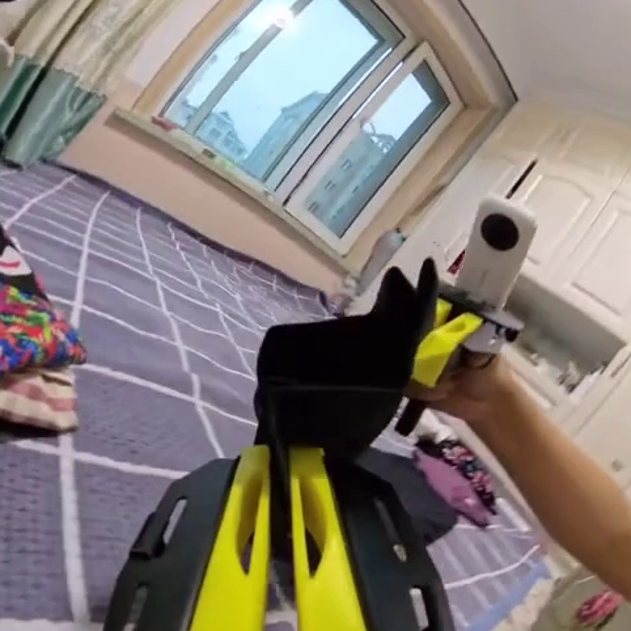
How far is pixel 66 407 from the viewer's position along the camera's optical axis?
0.33 m

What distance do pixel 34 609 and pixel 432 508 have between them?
91.5 cm

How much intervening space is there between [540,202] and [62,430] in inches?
105.87

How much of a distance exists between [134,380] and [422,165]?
10.181 ft

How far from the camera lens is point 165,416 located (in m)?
0.46

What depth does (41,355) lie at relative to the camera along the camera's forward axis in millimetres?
282

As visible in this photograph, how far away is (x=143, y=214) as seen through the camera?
78.69 inches

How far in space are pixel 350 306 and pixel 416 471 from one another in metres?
1.85

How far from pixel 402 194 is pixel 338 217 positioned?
22.86 inches

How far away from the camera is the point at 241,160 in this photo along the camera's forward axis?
2.56m

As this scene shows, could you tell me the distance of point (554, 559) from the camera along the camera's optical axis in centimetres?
128.6

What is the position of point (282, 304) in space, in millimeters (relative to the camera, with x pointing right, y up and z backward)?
(-190, 68, -2166)

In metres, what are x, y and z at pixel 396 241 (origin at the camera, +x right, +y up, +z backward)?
(0.600, 0.575, -2.823)

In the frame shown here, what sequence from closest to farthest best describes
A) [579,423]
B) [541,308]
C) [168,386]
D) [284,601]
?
[284,601]
[168,386]
[579,423]
[541,308]

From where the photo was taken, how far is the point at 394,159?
9.868ft

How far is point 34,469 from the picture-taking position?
24.8 centimetres

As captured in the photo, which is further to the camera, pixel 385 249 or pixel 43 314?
pixel 385 249

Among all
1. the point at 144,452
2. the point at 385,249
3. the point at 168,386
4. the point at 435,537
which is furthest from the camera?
the point at 385,249

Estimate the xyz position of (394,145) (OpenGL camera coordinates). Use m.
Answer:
(0.644, 1.420, -2.969)

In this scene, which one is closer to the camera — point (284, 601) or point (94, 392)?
point (284, 601)

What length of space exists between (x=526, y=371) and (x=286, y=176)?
6.588 feet

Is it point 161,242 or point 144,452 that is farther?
point 161,242

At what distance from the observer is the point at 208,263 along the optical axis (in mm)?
1839
